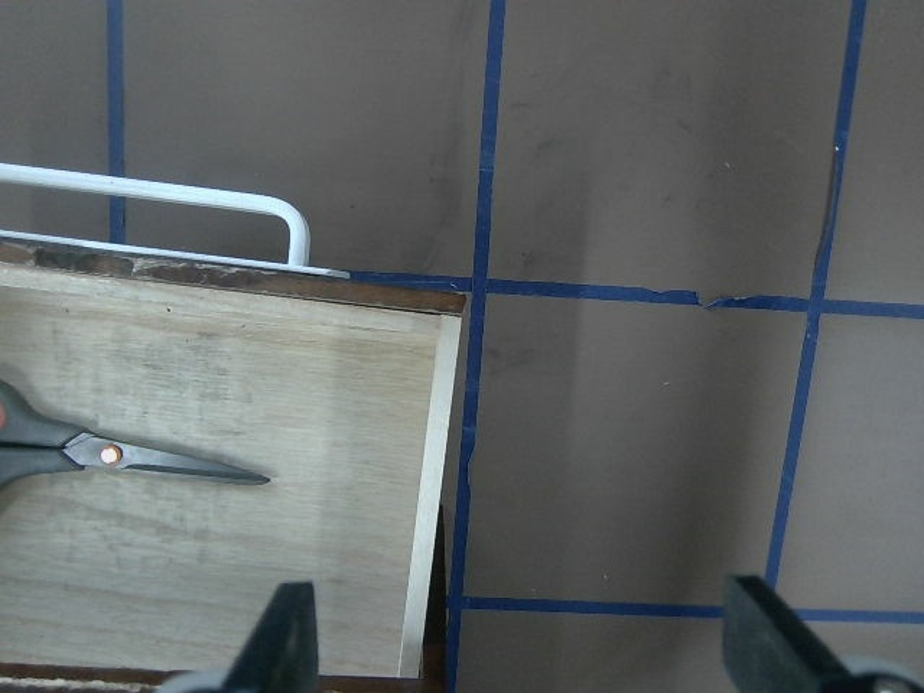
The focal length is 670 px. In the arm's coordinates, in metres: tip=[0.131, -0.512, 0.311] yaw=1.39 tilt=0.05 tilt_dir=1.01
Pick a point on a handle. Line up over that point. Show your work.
Handle: pixel (78, 181)
Spot straight below the gripper: (466, 377)
Offset right in the picture ≈ -0.178 m
Offset up in the picture ≈ 0.120 m
Picture right, in the arm's axes = (cos(yaw), sin(yaw)) = (cos(1.39), sin(1.39)) = (0.180, 0.984)
Picture up, in the arm's axes = (-sin(yaw), cos(yaw)) = (-0.984, 0.180)
Move = offset right × picture right + offset up × picture up = -0.178 × (0.180, 0.984) + 0.120 × (-0.984, 0.180) = (-0.150, -0.154) m
Goal = tip + move = (0.131, -0.512) + (-0.150, -0.154) = (-0.019, -0.666) m
Length of the move = √((-0.150)² + (-0.154)²) = 0.215 m
Already lined up (within 0.02 m)? 0.215 ≥ 0.02, so no
